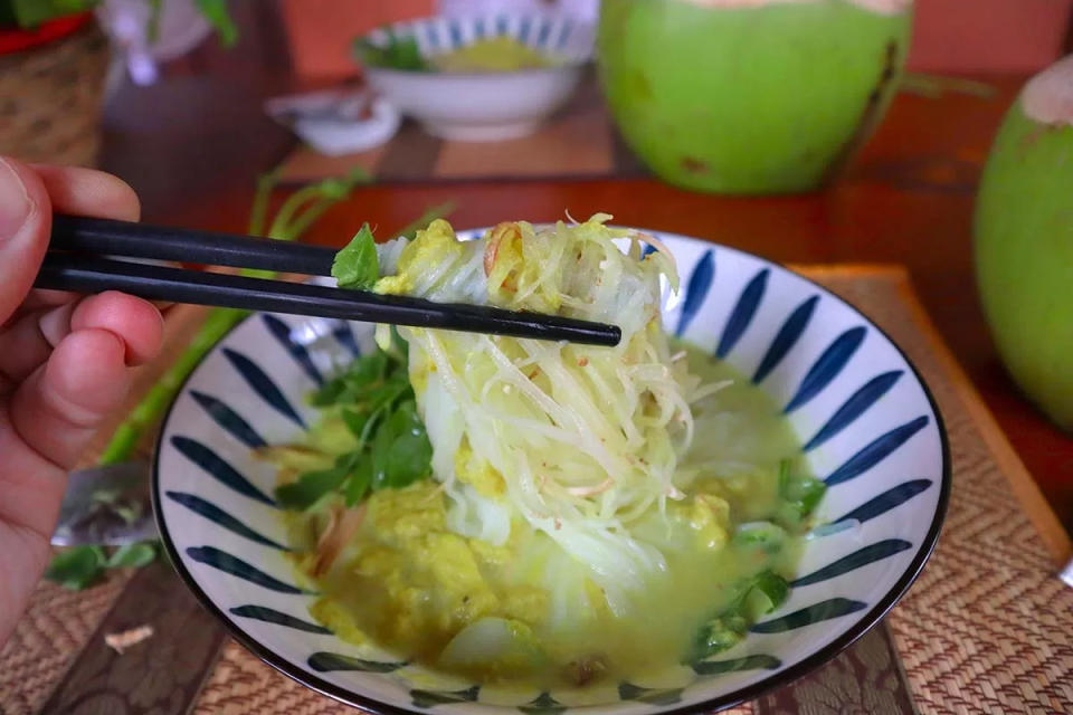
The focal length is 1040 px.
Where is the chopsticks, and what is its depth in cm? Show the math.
Position in the image: (276, 296)
Edges: (53, 247), (620, 336)
Size in pixels = sqrt((620 - 53)^2 + (336 - 247)^2) = 574 px
Physical size ≈ 14.8 cm
Distance = focal length * physical size / size in pixels = 1040 * 14.8 / 574 = 26.8 cm
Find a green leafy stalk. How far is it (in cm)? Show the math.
Position in the image: (226, 315)
Edges: (107, 463), (362, 172)
Size in pixels = sqrt((362 - 107)^2 + (463 - 172)^2) = 387 px
Physical size ≈ 14.1 cm
Distance = focal length * physical size / size in pixels = 1040 * 14.1 / 387 = 37.9 cm
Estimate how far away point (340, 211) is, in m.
0.461
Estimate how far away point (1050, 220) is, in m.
0.303
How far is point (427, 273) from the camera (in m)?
0.272
